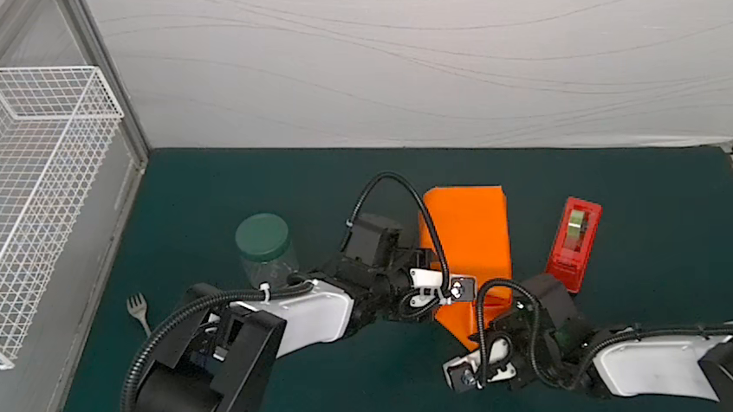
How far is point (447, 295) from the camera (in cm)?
82.8
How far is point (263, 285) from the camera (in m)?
0.579
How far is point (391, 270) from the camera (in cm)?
82.6
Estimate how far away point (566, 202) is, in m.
1.099
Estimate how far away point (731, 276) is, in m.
1.079
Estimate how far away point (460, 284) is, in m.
0.846
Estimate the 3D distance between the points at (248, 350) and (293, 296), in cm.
12.1
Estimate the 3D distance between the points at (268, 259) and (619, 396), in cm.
54.6
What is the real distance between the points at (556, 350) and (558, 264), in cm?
26.3
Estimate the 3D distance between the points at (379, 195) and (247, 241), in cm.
27.9
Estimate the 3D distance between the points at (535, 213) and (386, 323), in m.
0.340
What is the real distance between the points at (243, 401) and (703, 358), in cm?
38.0
